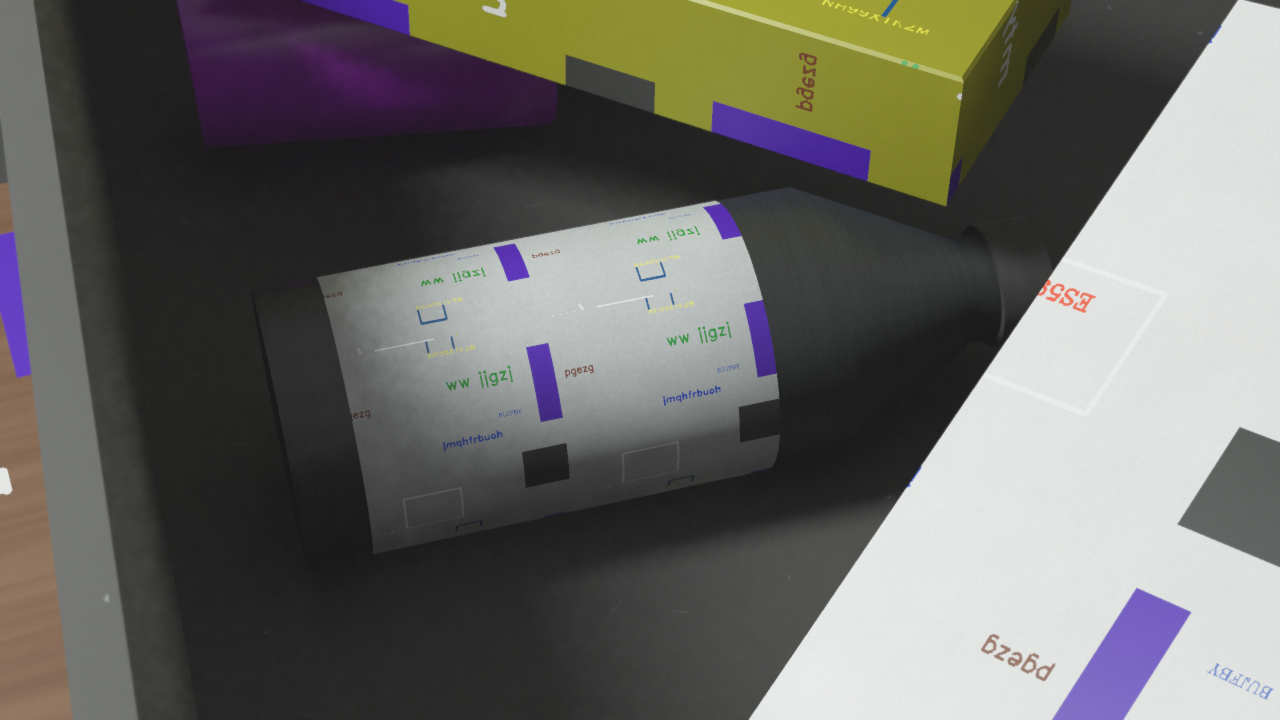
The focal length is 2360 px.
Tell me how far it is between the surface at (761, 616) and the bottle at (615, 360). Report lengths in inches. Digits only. 2.7
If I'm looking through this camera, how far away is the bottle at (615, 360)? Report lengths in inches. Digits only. 20.5
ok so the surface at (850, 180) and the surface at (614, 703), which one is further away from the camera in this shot surface at (850, 180)
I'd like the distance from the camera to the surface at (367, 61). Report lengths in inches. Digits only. 24.4
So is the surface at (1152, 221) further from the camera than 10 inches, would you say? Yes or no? yes
